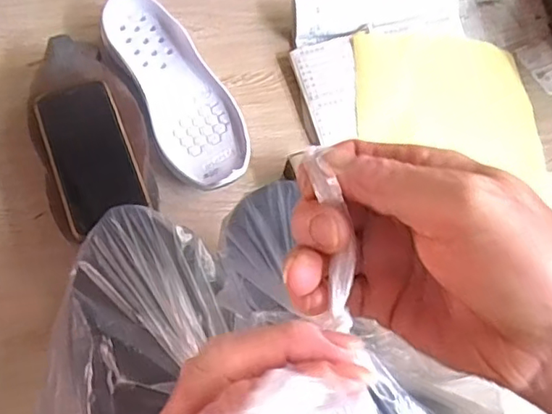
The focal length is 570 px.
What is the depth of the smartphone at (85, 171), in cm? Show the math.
Edges: (42, 95), (85, 237)
True span parallel to the image plane ≈ 14.8 cm
Span in the image = √((85 - 42)² + (237 - 95)²) = 148 px
Depth = focal length × true span / span in the image = 570 × 14.8 / 148 = 57.0 cm
